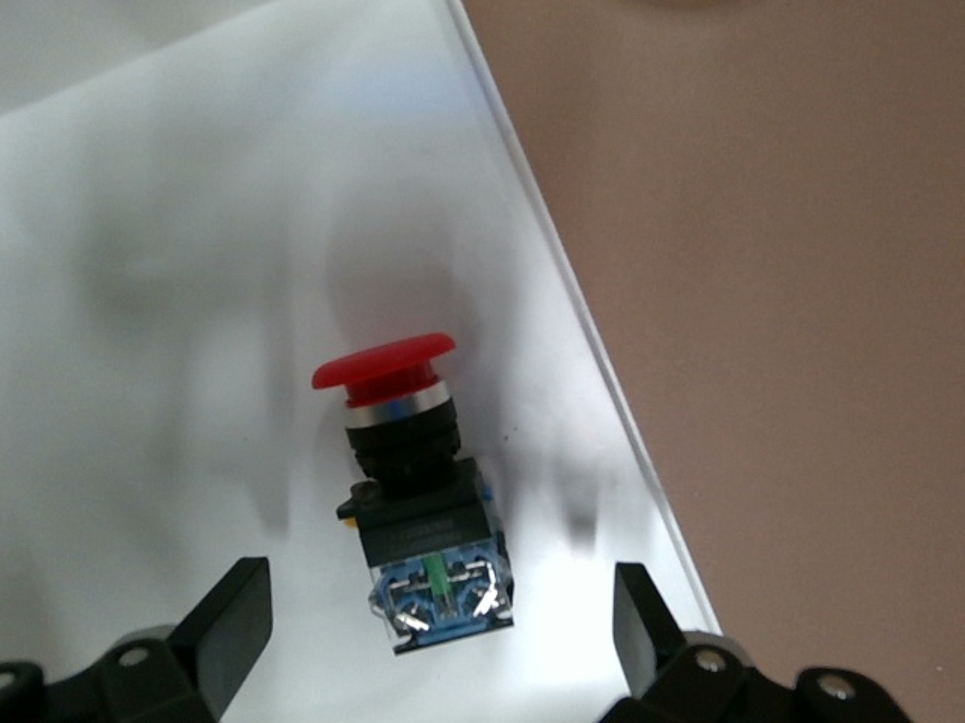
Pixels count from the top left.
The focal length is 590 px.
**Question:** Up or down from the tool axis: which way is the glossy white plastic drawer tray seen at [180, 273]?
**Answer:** Up.

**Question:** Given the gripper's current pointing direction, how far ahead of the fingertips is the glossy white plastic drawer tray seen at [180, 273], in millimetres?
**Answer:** 32 millimetres.

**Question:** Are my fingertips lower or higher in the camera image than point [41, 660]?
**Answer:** Higher.

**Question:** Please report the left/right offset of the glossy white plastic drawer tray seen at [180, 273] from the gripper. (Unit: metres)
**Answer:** 0.086 metres left.

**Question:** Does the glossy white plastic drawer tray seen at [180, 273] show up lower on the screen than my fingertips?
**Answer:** No.

